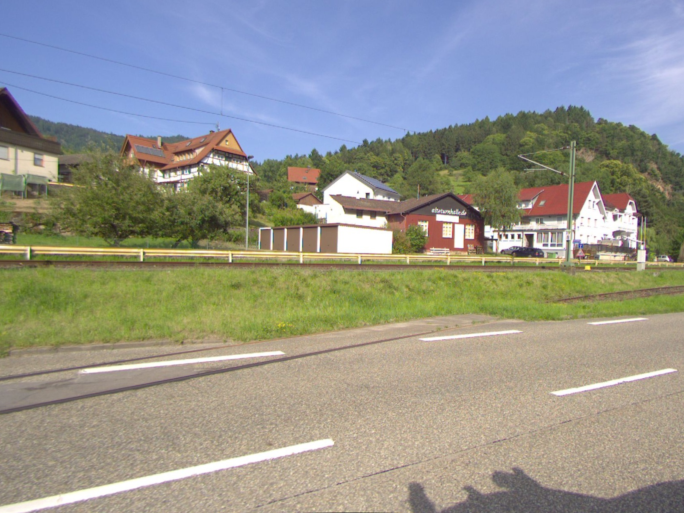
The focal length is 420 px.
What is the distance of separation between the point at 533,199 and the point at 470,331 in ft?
220

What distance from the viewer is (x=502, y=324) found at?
10473mm

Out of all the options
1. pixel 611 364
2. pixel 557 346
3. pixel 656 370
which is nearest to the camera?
pixel 656 370

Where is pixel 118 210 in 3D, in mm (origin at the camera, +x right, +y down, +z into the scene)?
(-14143, -2787, 27109)

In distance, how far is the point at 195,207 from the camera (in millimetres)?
29163

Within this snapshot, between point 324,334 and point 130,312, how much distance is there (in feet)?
12.6

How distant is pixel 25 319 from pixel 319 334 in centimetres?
526

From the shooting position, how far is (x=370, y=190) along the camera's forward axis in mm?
66059

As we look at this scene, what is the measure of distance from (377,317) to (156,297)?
5.26 meters

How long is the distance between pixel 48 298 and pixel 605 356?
10517mm

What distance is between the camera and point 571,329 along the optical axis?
1004cm

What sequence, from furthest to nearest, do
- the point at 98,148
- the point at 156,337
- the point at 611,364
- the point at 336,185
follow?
the point at 336,185, the point at 98,148, the point at 156,337, the point at 611,364

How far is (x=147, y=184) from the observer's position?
25714mm

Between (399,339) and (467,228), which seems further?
(467,228)

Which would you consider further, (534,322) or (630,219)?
(630,219)

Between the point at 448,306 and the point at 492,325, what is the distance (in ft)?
8.34

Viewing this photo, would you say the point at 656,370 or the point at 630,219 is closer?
the point at 656,370

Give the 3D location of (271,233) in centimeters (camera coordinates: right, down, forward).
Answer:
(-716, -229, 4343)

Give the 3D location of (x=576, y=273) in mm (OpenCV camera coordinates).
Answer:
(14541, 1009, 25611)

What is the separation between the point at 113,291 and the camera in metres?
9.69

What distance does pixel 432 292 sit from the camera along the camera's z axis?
15165 millimetres

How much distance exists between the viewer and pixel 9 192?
38.9 metres

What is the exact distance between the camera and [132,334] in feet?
23.8
